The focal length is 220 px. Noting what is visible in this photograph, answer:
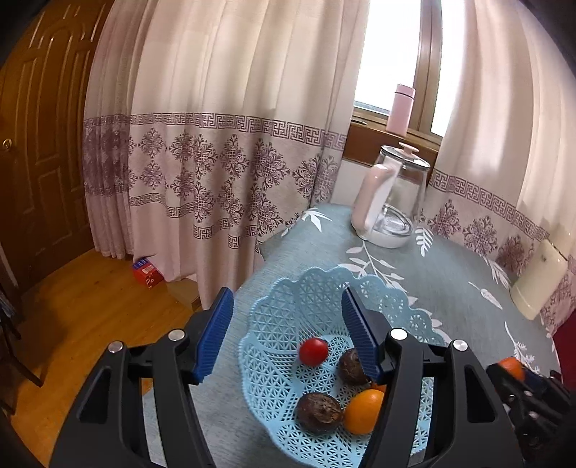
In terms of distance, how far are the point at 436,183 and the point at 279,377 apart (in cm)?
57.1

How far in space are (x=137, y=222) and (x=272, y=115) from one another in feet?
2.854

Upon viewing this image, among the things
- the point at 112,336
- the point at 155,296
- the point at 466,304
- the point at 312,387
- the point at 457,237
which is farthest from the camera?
the point at 155,296

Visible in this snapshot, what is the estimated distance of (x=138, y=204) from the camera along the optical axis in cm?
92.2

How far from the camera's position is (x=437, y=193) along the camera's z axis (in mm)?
484

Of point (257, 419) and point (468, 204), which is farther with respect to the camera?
point (468, 204)

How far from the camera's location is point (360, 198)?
1.196 feet

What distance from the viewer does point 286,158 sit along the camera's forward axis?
60.7cm

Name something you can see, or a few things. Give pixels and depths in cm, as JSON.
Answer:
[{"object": "orange", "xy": [364, 410], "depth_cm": 13.1}, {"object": "light blue lattice basket", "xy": [274, 317], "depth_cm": 19.9}, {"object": "small red tomato", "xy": [313, 352], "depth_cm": 18.7}]

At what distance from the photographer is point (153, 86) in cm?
67.3

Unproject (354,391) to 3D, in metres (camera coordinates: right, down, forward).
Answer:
(0.068, 0.154, 0.172)

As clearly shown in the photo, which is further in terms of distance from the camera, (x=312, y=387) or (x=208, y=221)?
(x=208, y=221)

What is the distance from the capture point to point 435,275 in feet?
1.177

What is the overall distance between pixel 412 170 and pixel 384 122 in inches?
14.75

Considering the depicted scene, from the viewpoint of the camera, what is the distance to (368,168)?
1.979ft

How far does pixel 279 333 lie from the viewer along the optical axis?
0.199 meters

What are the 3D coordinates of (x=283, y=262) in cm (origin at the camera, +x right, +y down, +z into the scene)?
(-0.3, 3.9, 31.8)

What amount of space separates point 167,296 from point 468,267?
50.66 inches
